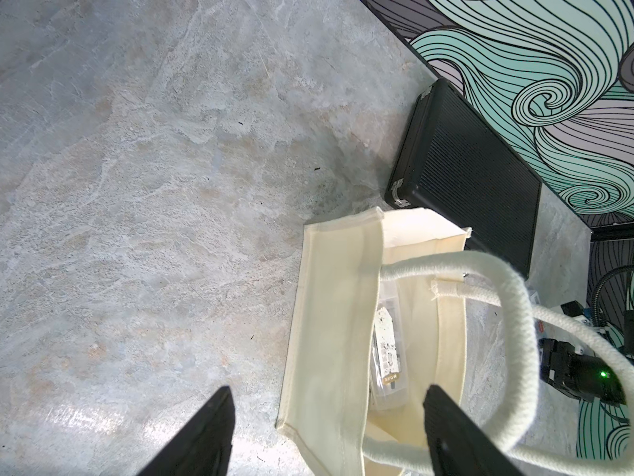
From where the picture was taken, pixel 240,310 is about 12.7 in away.
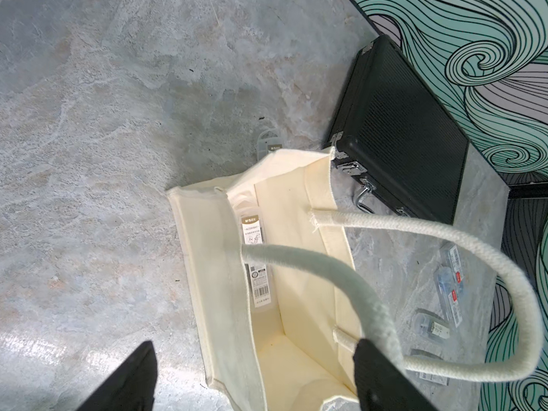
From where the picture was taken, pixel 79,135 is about 10.4 in away.
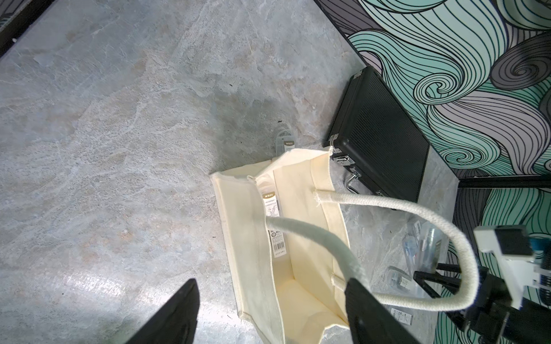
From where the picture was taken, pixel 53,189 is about 9.4 in away.
